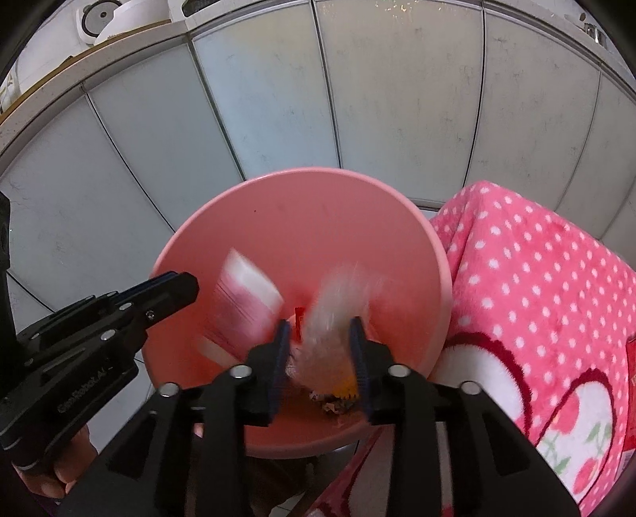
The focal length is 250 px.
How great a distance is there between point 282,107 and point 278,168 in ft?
0.767

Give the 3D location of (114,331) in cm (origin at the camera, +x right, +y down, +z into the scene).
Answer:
(-7.4, 2.5, 6.3)

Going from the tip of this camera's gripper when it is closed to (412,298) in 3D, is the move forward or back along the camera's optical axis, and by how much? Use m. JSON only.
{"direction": "forward", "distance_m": 0.033}

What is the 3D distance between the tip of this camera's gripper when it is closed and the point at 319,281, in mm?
173

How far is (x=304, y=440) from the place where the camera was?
0.100 meters

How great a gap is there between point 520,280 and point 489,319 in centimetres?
4.4

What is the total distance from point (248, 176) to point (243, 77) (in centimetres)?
39.5

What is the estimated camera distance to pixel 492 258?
0.417 ft

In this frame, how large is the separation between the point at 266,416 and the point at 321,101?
689mm

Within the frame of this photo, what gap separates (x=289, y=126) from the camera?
25.43 inches

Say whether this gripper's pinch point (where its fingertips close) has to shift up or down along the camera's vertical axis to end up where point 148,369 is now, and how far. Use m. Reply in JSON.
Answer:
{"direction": "down", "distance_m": 0.033}

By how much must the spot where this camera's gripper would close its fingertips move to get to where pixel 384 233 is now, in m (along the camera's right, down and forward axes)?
(0.052, -0.059, 0.063)

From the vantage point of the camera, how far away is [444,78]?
1.319 ft

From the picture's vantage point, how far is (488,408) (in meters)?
0.051

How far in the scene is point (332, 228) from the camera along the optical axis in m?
0.241

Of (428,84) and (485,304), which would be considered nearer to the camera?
(485,304)

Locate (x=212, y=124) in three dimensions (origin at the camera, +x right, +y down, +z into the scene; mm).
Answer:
(-339, -438, 641)

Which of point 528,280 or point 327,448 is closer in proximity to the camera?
point 327,448

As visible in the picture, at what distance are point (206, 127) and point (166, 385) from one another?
0.783 m

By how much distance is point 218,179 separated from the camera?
2.422ft

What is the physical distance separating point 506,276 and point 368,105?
587mm

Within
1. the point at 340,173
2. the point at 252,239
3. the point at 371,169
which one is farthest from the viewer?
the point at 371,169

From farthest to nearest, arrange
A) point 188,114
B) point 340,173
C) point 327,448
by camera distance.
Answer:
point 188,114 > point 340,173 > point 327,448

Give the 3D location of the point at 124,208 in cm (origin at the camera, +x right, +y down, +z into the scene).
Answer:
(-44.8, -12.3, 42.3)

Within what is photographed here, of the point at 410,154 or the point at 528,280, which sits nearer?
the point at 528,280

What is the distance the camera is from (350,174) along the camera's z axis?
19.5 cm

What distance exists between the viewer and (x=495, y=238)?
0.438 ft
